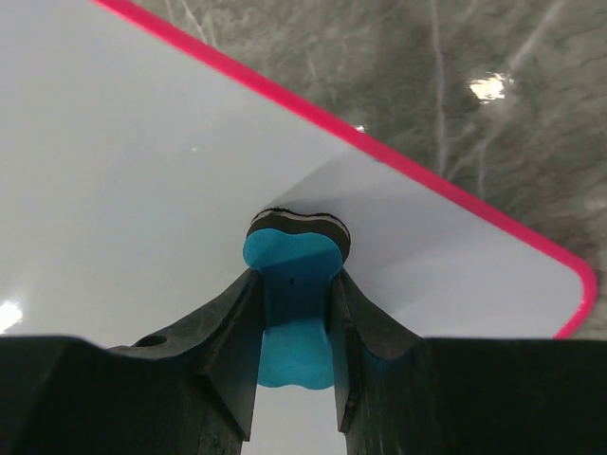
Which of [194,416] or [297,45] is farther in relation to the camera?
[297,45]

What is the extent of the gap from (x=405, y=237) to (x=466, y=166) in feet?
0.193

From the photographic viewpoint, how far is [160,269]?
0.158 meters

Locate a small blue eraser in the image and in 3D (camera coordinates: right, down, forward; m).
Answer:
(292,285), at (-0.007, 0.022, 0.134)

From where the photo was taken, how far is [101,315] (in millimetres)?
169

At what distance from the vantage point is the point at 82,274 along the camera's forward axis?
0.526ft

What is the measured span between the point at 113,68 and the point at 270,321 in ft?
0.348

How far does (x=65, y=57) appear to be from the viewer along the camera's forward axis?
128mm

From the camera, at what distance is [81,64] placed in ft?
0.422

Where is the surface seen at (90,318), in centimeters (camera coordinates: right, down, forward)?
(-10.2, 4.3, 17.1)

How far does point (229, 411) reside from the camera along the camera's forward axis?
7.9 centimetres

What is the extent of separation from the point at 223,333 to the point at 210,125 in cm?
8.3

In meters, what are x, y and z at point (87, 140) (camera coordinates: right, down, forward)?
(-0.083, -0.032, 0.137)

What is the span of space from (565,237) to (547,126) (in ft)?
0.167

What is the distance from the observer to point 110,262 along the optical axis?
15.7 cm

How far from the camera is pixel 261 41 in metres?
0.235

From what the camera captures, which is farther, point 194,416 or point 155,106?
point 155,106

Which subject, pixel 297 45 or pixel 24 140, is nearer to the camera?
pixel 24 140
